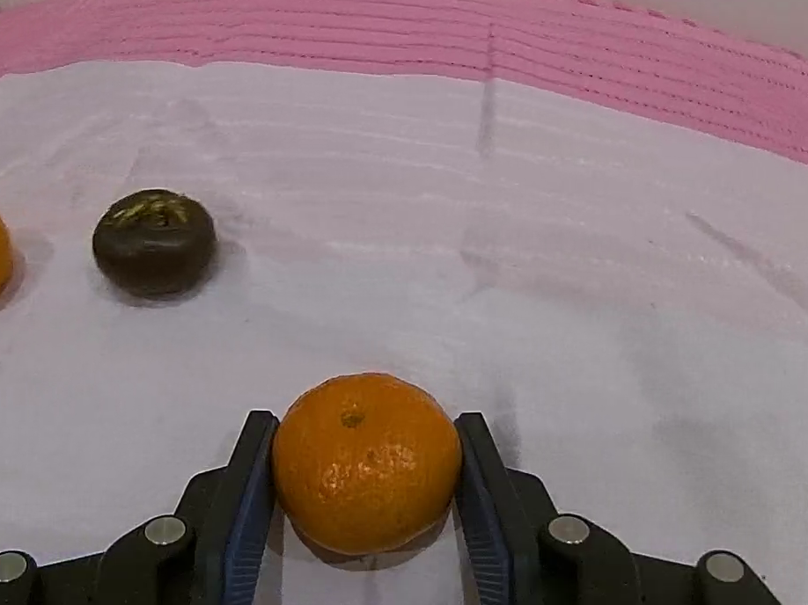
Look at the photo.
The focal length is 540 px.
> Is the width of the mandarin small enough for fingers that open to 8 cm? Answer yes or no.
yes
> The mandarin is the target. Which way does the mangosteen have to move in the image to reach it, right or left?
right
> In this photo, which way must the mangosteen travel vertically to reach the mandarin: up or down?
down
